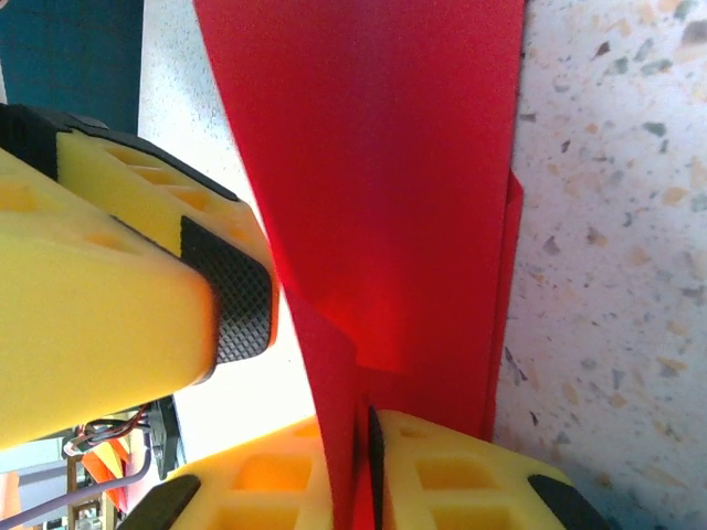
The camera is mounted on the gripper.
[request] From where this photo was taken, how far away is the surface at column 228, row 285 in centimeters? Round it.
[reply] 8
[request] Tell me by how much the surface at column 394, row 325 is farther from the camera than the surface at column 616, row 157. [centimeters] Round it.
[reply] 3
[request] From this vantage point, how far off is the surface at column 605, row 172 in centimeters? Round it.
[reply] 6
